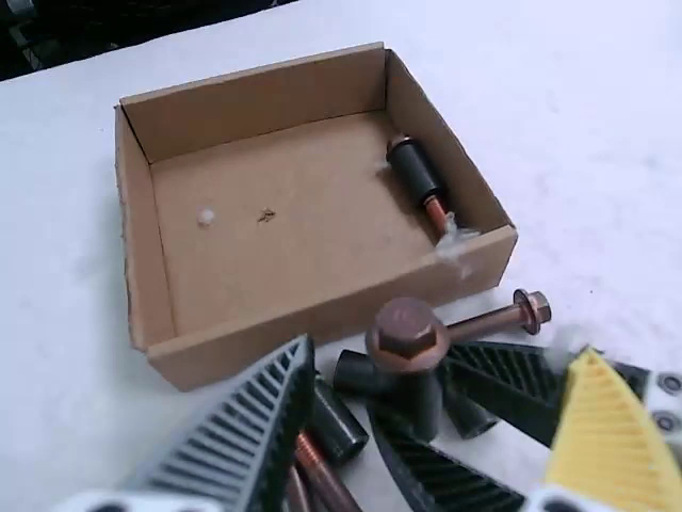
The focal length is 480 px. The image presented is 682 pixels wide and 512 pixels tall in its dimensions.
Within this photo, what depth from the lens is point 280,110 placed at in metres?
0.28

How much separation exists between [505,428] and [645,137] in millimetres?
233

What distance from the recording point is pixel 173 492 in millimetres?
82

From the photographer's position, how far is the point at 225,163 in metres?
0.27

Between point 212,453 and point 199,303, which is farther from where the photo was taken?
point 199,303

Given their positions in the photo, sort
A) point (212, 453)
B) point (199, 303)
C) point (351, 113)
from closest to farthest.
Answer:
point (212, 453)
point (199, 303)
point (351, 113)

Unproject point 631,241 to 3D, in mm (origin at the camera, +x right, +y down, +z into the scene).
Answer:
(167, -8, 278)

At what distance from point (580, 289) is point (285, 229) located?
0.16 metres

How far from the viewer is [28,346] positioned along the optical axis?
20.6 cm

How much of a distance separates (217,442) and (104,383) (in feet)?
0.45

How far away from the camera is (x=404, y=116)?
0.29 metres

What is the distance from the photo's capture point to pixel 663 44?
386 millimetres

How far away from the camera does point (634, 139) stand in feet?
1.06

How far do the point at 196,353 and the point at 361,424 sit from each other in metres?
0.08

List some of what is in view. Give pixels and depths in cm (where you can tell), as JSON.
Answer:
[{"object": "cardboard box", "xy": [161, 309], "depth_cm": 21.4}, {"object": "upright sleeve", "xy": [423, 408]}, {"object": "bolt", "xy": [405, 334]}]

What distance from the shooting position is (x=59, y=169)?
0.25 metres

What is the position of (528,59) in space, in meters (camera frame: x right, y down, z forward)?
(0.136, -0.143, 0.351)

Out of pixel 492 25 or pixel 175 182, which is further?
pixel 492 25
